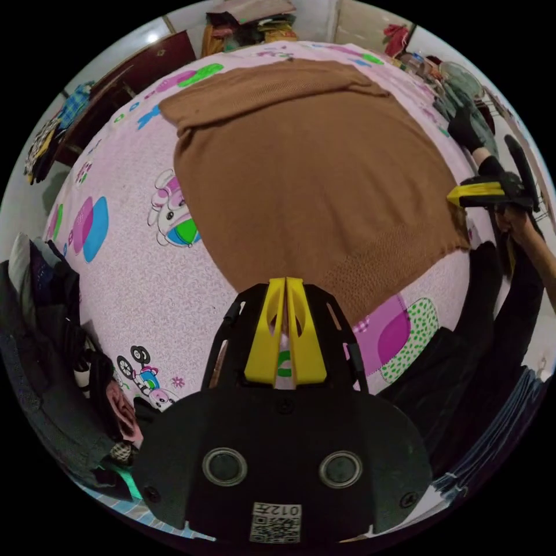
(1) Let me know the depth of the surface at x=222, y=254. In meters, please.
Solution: Estimated at 0.224 meters.
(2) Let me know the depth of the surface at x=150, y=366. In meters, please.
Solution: The depth is 0.234 meters.
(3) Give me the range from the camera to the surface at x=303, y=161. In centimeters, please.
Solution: Maybe 21.1 centimeters.
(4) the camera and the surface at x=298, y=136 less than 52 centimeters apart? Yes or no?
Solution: Yes
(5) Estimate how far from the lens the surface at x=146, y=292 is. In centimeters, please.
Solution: Roughly 22.7 centimeters.
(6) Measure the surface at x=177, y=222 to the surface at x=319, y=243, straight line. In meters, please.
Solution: It comes to 0.225 meters.
